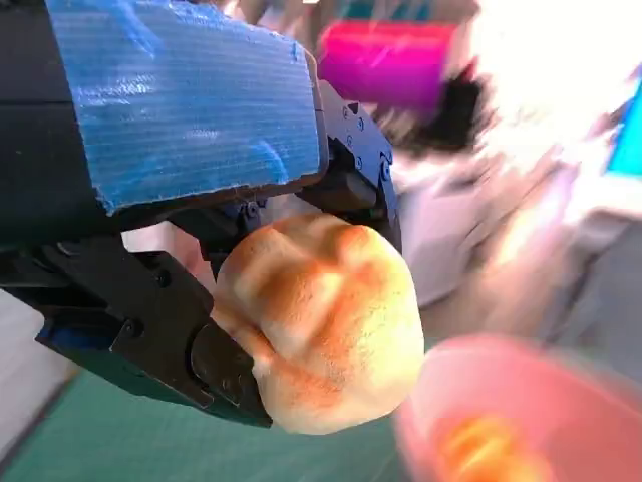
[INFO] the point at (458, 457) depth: 0.283 metres
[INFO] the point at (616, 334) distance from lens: 0.908 metres
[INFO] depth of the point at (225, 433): 0.320 metres
